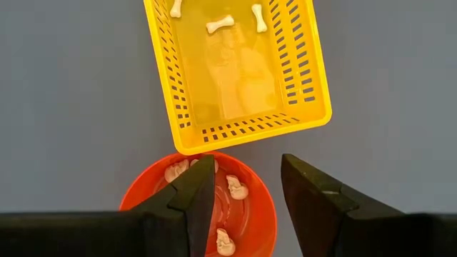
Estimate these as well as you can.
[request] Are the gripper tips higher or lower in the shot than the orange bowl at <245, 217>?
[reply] In the shot, the gripper tips appear higher than the orange bowl at <245, 217>.
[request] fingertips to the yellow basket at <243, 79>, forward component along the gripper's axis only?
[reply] The yellow basket at <243, 79> is 11.9 cm ahead.
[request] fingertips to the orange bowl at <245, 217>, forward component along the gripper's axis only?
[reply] The orange bowl at <245, 217> is 7.2 cm ahead.
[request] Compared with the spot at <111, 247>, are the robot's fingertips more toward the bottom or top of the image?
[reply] The robot's fingertips are closer to the top edge than the spot at <111, 247>.
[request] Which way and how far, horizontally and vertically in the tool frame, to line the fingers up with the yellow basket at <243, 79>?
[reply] Shift 0.5 cm to the right and 2.3 cm up.
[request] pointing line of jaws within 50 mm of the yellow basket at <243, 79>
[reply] Yes
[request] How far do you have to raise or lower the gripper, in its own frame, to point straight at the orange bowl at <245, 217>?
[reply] For the arm to point straight at the orange bowl at <245, 217>, its up/down shift in the end effector's frame is 9.2 cm down.
